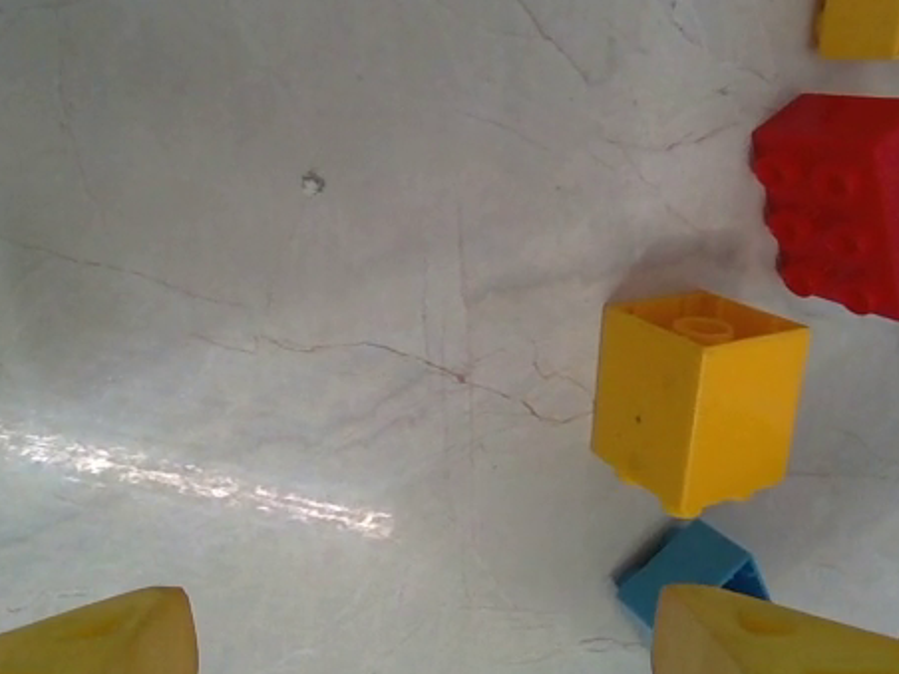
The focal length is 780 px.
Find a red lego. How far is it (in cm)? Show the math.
Pixel: (846, 162)
Edges: (839, 96), (863, 314)
Apparent span = sqrt((863 - 839)**2 + (314 - 96)**2) = 219 px
Real span ~ 5.1 cm
Distance from the camera = focal length * real span / apparent span = 780 * 5.1 / 219 = 18.2 cm
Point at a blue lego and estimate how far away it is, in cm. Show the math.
Pixel: (699, 557)
Edges: (618, 589), (751, 555)
Apparent span = sqrt((751 - 618)**2 + (589 - 555)**2) = 137 px
Real span ~ 3.5 cm
Distance from the camera = focal length * real span / apparent span = 780 * 3.5 / 137 = 19.9 cm
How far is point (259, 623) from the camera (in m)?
0.166
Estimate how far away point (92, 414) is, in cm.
13.7
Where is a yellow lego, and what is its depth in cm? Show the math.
Pixel: (699, 378)
Edges: (597, 388), (793, 422)
Apparent span = sqrt((793 - 597)**2 + (422 - 388)**2) = 199 px
Real span ~ 4.3 cm
Distance from the camera = focal length * real span / apparent span = 780 * 4.3 / 199 = 16.9 cm
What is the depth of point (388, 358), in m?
0.160
